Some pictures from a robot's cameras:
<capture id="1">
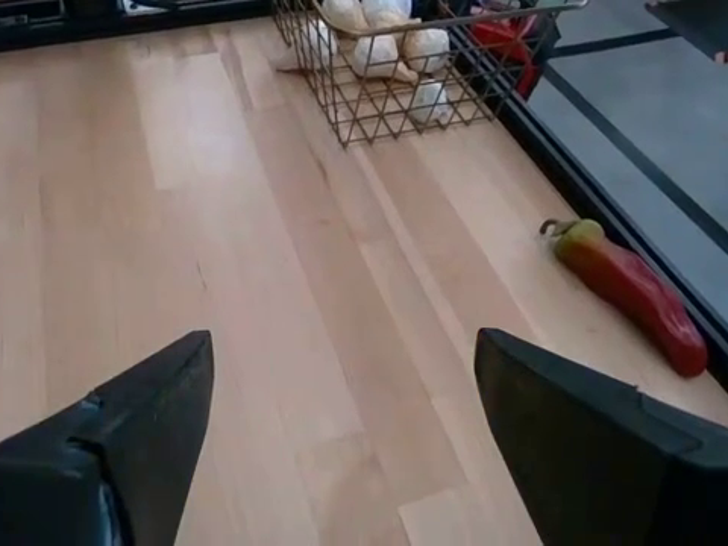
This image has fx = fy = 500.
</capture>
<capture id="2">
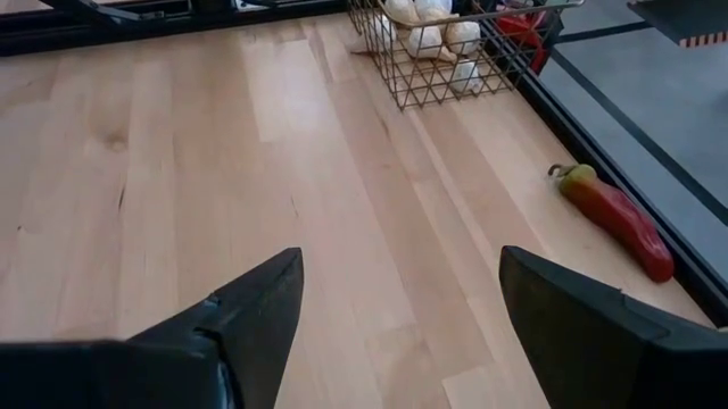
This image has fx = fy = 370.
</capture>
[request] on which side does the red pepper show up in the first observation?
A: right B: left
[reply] A: right
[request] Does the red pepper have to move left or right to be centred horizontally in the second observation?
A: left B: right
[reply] A: left
